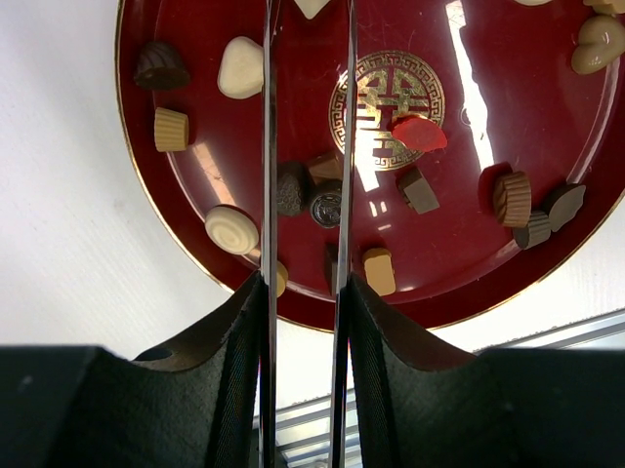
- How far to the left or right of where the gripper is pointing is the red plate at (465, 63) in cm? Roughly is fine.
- 9 cm to the right
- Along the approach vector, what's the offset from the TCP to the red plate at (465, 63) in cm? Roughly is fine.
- about 14 cm
